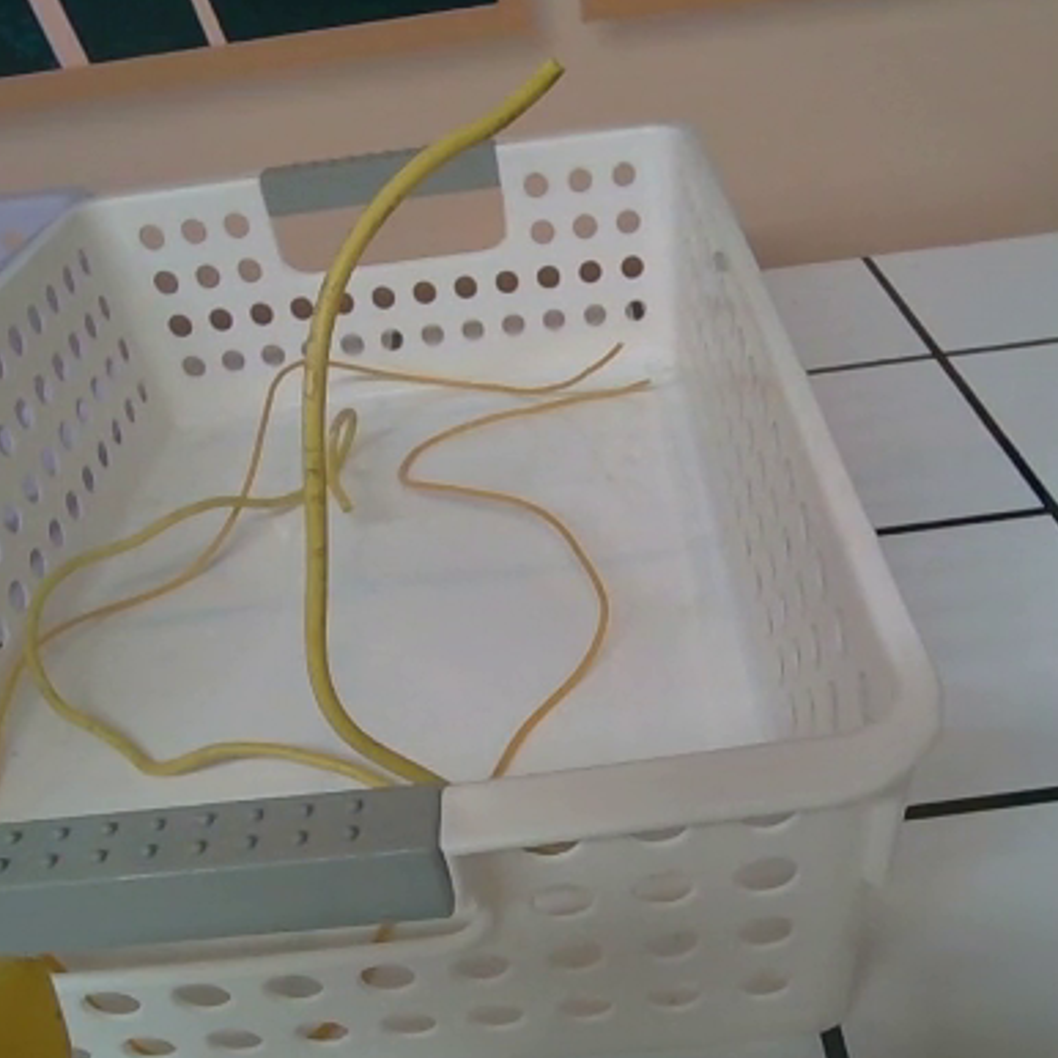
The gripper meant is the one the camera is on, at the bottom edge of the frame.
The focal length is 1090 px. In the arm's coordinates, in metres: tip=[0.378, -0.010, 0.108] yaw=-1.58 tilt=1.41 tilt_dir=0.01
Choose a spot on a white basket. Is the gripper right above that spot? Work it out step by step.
White basket: at (675, 859)
Spot straight below the gripper: below the image
Error right in the image ~ 0.009 m
Error up in the image ~ 0.042 m
Image right, in the arm's axes = (cos(yaw), sin(yaw)) = (cos(-1.58), sin(-1.58)) = (-0.009, -1.000)
Image up, in the arm's axes = (-sin(yaw), cos(yaw)) = (1.000, -0.009)
Move = error right * image right + error up * image up = 0.009 * (-0.009, -1.000) + 0.042 * (1.000, -0.009) = (0.042, -0.009) m
New position = tip + move = (0.378, -0.010) + (0.042, -0.009) = (0.420, -0.019) m
Length of the move = sqrt(0.042**2 + (-0.009)**2) = 0.043 m
Lined up (within 0.02 m)? 0.043 >= 0.02, so no
